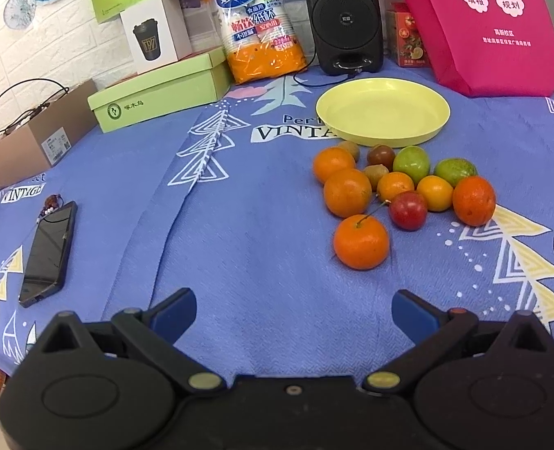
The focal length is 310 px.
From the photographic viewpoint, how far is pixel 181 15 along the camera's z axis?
1.693 feet

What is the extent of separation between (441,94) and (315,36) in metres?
0.245

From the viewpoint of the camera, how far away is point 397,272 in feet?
0.692

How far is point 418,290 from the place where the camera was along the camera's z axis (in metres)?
0.194

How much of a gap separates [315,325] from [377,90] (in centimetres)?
38.7

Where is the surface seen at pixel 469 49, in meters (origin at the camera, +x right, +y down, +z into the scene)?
(0.301, -0.278, 0.351)

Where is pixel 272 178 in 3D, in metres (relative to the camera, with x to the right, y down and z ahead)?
(-0.005, -0.050, 0.327)

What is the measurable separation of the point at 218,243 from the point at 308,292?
97mm

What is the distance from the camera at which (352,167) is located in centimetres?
29.0

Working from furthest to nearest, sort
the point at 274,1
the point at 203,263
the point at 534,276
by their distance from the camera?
the point at 274,1
the point at 203,263
the point at 534,276

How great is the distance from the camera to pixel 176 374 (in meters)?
0.062

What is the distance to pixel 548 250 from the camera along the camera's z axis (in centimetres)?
17.8

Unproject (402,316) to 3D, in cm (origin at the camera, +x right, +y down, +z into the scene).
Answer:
(5.3, 3.9, 11.7)

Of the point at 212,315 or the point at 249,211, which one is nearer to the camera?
the point at 212,315

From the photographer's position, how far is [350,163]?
288 millimetres

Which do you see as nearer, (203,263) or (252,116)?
(203,263)

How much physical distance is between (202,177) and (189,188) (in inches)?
1.10

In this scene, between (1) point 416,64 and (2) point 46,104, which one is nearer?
(1) point 416,64

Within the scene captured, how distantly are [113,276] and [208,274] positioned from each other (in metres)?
0.106

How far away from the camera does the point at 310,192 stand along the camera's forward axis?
0.982 ft

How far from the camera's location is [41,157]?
1.624 feet

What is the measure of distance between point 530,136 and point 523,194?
15.5 centimetres

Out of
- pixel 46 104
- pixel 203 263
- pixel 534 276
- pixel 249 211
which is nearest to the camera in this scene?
pixel 534 276
